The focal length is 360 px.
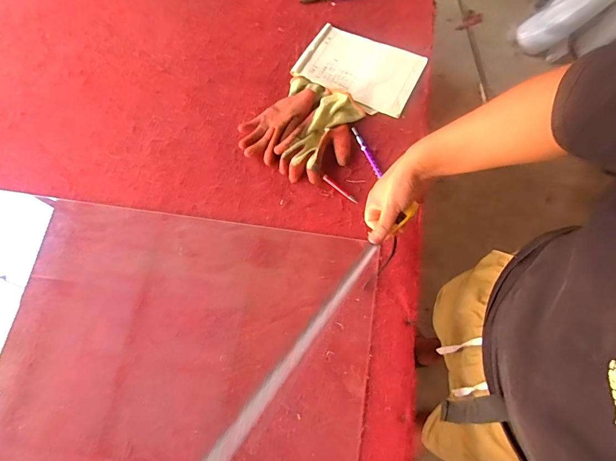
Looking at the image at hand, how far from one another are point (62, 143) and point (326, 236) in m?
0.633

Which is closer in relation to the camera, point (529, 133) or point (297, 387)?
point (529, 133)

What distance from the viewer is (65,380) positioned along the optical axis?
0.633 m

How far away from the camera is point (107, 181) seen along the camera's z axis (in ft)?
2.538

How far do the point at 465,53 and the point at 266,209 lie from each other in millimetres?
1658

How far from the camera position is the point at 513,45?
2.100 metres

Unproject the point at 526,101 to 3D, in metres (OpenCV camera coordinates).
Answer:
(0.267, -0.156, 0.441)

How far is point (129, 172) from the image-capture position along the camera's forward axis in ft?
2.552

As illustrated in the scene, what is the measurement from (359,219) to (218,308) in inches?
12.61

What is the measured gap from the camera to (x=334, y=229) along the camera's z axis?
70.6 cm

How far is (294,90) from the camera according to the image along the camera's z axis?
32.27 inches

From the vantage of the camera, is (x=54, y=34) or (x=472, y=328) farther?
(x=54, y=34)

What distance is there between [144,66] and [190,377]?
0.727m

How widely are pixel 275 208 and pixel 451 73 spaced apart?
1.626 meters

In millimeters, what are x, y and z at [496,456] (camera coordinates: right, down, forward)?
(327, 392, 604)

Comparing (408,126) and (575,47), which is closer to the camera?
(408,126)

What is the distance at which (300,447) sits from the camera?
1.892 ft

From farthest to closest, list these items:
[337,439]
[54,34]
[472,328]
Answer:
[54,34]
[472,328]
[337,439]

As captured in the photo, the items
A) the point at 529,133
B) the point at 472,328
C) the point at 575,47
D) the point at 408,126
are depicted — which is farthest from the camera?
the point at 575,47

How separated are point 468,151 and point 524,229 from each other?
1.373 m

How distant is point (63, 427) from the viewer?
1.985 feet

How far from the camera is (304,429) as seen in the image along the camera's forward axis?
0.585 metres

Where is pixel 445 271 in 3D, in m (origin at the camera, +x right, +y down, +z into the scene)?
(0.630, 0.190, 1.625)
